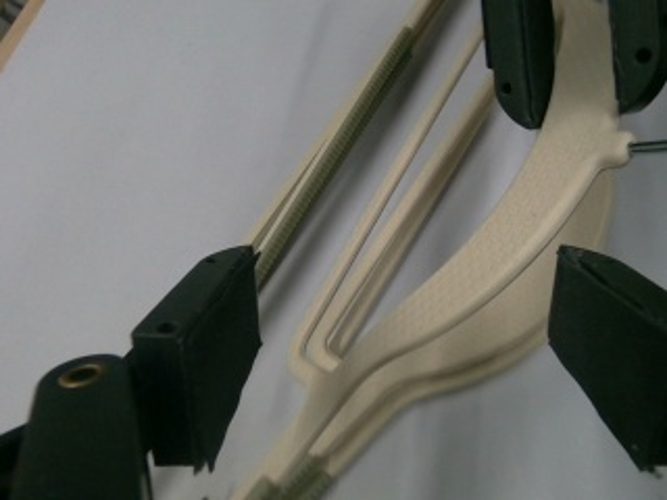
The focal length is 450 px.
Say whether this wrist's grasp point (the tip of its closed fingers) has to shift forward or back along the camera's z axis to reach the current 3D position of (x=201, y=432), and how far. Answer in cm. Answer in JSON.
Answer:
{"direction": "back", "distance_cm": 3.9}

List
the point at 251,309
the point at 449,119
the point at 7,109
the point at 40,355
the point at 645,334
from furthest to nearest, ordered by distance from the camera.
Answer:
the point at 7,109 → the point at 40,355 → the point at 449,119 → the point at 251,309 → the point at 645,334

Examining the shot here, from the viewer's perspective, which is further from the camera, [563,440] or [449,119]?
[449,119]

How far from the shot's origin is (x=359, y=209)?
0.20 meters

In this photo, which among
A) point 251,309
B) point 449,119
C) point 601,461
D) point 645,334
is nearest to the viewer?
point 645,334

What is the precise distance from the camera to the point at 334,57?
0.25 metres

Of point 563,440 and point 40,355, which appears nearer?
point 563,440

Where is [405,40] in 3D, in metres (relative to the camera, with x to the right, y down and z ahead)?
(0.036, -0.104, 0.222)

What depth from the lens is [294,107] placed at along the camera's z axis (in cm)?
24.4

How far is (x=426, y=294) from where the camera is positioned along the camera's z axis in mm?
105

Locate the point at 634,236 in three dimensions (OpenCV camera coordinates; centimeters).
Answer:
(10.3, -0.5, 14.8)

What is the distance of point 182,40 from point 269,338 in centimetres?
23.8

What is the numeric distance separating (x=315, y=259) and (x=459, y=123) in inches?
3.36

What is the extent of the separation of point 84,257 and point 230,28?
17.2 cm

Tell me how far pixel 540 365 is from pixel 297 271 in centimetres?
10.4

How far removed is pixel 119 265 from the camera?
0.804 feet

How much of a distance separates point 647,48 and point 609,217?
0.251 feet

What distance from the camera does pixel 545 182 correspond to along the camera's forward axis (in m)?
0.10

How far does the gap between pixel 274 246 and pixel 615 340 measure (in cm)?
14.8

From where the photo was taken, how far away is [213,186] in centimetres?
24.3

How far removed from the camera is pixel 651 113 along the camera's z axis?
164mm

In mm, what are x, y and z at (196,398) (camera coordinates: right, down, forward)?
(-21, 24, 73)

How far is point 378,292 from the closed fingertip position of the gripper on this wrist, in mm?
66

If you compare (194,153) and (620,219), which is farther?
(194,153)

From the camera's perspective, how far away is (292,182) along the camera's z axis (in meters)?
0.22

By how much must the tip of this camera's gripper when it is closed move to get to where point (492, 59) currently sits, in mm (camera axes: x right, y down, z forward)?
(25, -56, 0)

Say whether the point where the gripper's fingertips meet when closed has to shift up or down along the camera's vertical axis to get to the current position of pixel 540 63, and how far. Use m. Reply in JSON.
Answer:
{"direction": "up", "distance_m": 0.053}
